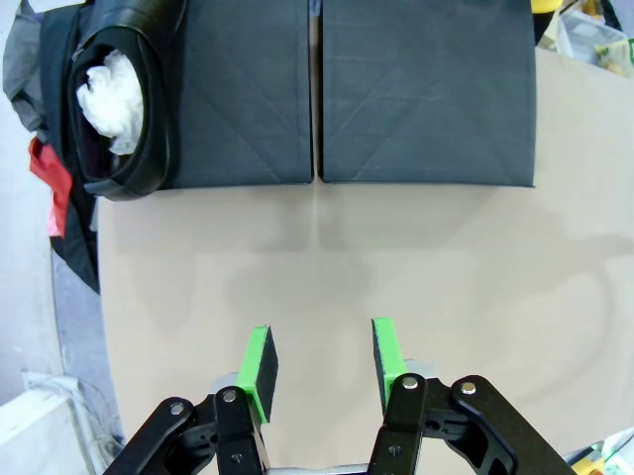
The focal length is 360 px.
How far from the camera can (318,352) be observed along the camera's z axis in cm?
38.2

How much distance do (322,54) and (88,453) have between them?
1.832 metres

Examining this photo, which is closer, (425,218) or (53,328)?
(425,218)

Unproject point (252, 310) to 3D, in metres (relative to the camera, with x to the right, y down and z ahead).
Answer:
(-0.072, 0.073, 0.379)

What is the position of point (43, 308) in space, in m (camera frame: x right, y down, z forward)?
(-1.247, 0.297, 1.270)

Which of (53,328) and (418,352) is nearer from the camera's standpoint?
(418,352)

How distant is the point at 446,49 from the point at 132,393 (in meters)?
0.514

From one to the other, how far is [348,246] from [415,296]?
9.3cm

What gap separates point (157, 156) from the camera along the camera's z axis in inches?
10.11

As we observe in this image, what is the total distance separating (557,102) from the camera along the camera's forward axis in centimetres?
37.9

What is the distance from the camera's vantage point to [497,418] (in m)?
0.082

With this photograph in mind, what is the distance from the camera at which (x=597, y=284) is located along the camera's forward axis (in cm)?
38.9

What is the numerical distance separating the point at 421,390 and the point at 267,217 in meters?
0.300

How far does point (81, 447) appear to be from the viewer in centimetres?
120.2

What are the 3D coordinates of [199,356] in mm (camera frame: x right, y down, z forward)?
(-135, 129, 379)

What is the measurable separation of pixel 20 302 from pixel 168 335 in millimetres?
1536

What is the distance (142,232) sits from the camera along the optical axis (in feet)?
1.223

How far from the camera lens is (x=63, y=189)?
0.707 m

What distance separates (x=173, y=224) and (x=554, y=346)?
49.6cm

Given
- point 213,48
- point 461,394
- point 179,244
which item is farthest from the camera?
point 179,244

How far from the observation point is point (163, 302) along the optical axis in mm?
376

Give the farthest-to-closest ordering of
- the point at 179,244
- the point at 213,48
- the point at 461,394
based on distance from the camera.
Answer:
the point at 179,244 → the point at 213,48 → the point at 461,394

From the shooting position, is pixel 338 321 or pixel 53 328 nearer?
pixel 338 321
